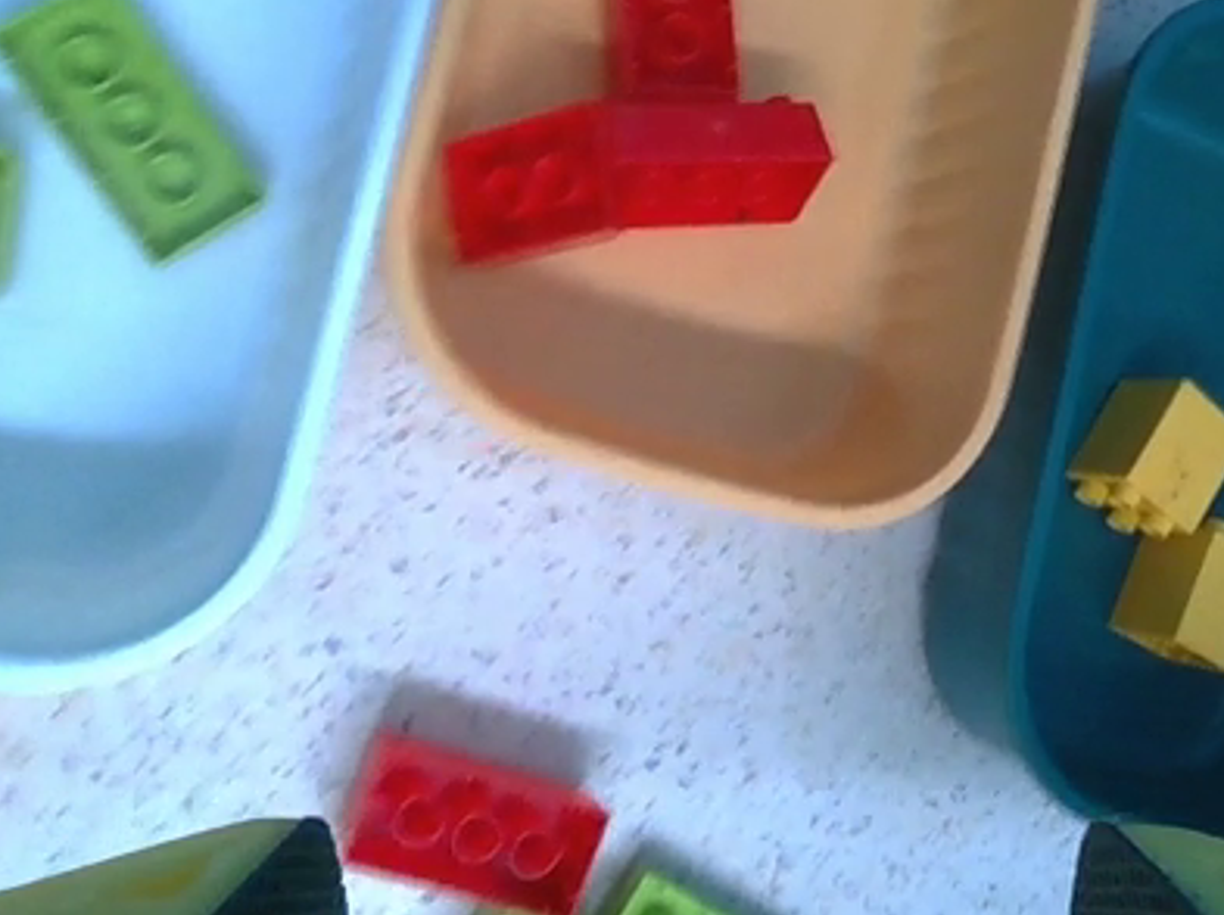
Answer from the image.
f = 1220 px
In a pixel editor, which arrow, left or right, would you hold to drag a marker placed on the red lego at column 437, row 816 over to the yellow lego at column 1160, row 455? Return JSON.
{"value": "right"}

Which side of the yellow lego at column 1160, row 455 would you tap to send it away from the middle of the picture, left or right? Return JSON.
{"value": "left"}

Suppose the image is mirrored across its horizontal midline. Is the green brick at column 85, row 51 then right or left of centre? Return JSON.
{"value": "left"}

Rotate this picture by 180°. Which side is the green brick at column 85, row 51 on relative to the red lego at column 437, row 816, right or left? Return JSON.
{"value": "right"}

